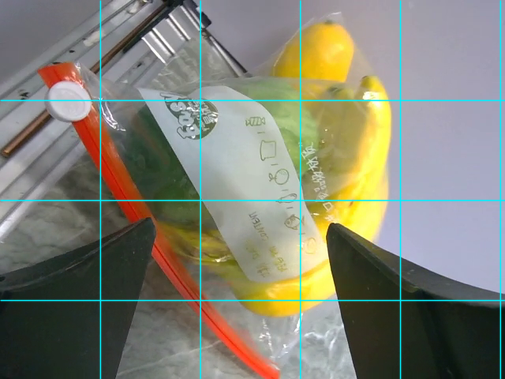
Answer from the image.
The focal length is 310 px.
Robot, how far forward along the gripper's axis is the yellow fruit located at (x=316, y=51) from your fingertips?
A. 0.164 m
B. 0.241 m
A.
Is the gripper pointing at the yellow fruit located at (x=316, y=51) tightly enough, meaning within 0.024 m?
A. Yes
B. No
B.
